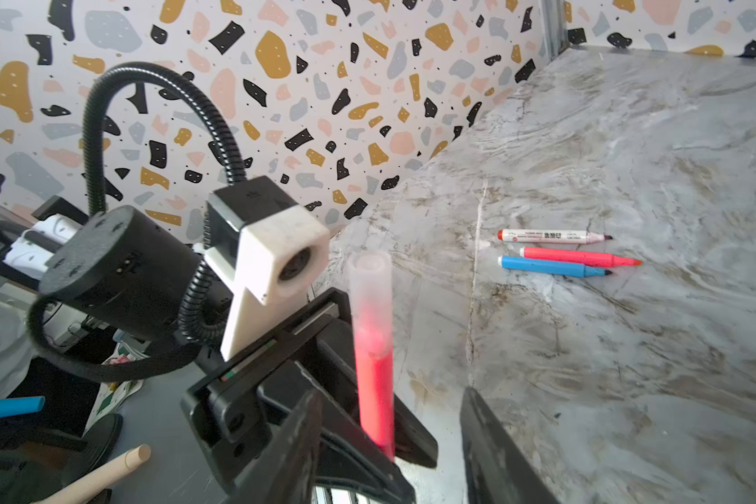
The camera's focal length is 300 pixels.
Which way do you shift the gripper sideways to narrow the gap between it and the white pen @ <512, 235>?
Right
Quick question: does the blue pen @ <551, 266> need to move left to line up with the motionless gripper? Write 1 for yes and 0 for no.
1
